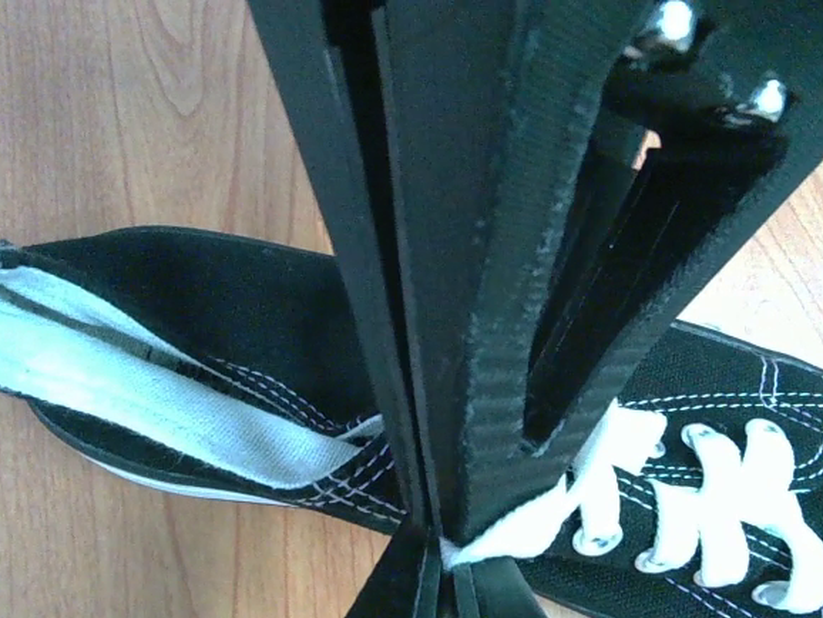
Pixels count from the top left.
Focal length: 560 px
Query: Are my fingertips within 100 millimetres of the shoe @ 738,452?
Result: Yes
